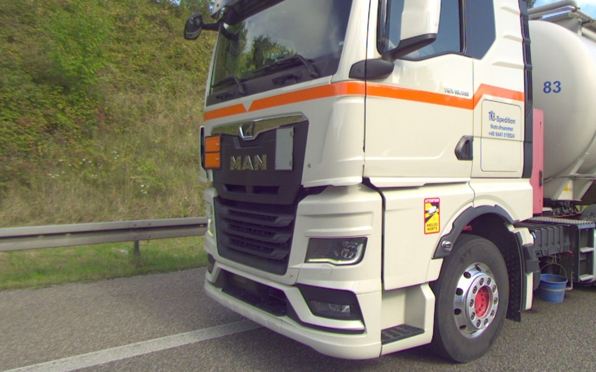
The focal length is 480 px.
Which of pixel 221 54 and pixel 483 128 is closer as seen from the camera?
pixel 483 128

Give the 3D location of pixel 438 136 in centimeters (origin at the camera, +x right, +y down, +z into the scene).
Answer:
(103, -35, 344)

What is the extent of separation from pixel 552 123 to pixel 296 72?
3.71m

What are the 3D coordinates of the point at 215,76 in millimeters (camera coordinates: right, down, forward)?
(-812, -1058, 4911)

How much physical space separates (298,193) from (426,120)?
3.41ft

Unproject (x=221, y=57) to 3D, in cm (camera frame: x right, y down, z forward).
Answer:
(-76, -126, 497)

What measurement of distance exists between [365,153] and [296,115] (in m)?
0.67

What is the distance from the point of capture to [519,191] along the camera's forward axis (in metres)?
4.01

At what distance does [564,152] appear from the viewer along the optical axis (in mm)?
5524

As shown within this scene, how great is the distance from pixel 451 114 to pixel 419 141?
1.34 feet

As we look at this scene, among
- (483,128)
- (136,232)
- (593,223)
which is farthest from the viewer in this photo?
(136,232)

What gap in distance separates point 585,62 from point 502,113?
2370 mm

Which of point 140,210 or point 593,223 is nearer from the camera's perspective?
point 593,223

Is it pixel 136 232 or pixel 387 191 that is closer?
pixel 387 191

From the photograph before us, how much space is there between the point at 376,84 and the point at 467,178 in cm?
112

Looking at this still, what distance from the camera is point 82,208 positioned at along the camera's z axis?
1094 centimetres

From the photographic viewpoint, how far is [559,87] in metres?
5.41

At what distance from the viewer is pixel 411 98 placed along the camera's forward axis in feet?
10.7

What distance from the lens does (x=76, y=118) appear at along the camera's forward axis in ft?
45.0

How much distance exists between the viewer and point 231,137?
14.3ft

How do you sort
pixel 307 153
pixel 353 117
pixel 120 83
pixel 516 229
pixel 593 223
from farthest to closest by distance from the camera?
pixel 120 83 → pixel 593 223 → pixel 516 229 → pixel 307 153 → pixel 353 117

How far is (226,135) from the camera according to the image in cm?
443

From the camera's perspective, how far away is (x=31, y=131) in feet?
39.7
